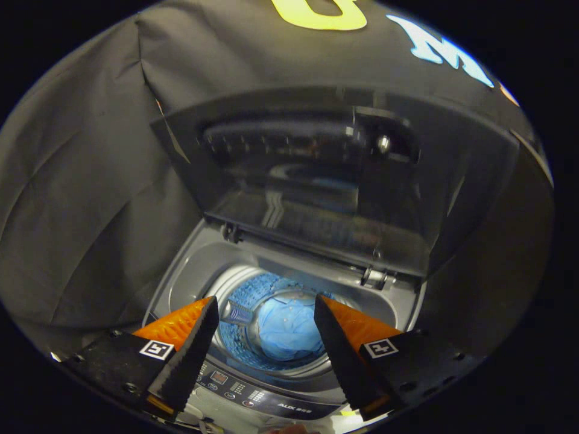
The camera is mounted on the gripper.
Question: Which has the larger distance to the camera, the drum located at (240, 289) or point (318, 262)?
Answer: That's the drum located at (240, 289).

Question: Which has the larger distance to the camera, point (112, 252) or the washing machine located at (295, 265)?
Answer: That's point (112, 252).

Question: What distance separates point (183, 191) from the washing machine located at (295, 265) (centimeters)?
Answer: Best guess: 55.8 centimeters.

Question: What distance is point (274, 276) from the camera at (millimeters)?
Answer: Maybe 366 millimeters.

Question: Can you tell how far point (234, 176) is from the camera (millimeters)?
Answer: 202 millimeters, roughly.

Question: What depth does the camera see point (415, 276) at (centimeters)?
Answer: About 20.5 centimeters from the camera.

